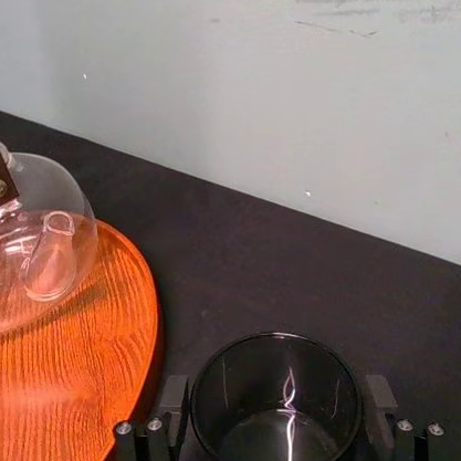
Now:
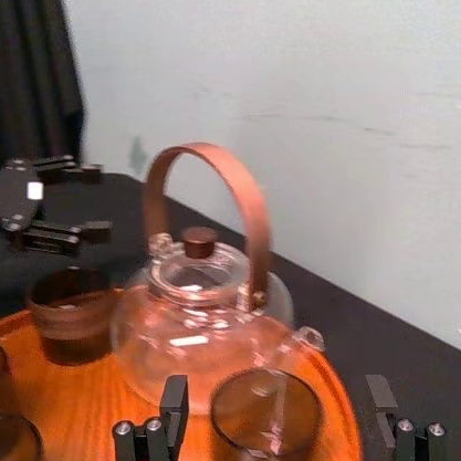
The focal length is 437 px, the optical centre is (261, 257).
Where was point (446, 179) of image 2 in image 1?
[248, 12]
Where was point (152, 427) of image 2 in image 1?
on the gripper
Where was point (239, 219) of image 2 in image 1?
[75, 120]
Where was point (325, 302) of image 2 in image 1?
[164, 191]
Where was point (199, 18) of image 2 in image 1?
out of view
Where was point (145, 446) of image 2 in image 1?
on the gripper
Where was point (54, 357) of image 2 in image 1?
out of view
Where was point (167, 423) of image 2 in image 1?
on the gripper
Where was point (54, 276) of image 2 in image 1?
out of view
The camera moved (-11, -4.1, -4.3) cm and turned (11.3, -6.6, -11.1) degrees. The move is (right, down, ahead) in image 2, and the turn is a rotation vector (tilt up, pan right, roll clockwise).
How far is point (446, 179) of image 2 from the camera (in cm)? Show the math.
Match in image 1: (248, 12)
Lens distortion: small
Corrected for the turn = (248, 12) rotated by (-11.3, 6.6, 11.1) degrees = (333, 120)
Parallax in x = 333 − 446 = -113 px
Pixels from centre = 333 − 261 = 72 px
Depth = (focal length × move right − pixels from centre × move ahead) ÷ parallax = (437 × (-11) − 72 × (-4.3)) ÷ (-113) = (-4807 − (-309.6)) ÷ (-113) = -4497.4 ÷ (-113) = 39.8 cm
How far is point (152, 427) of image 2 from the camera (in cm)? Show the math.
Match in image 1: it moves with the camera, so can't triangulate
Depth ≈ 14.9 cm
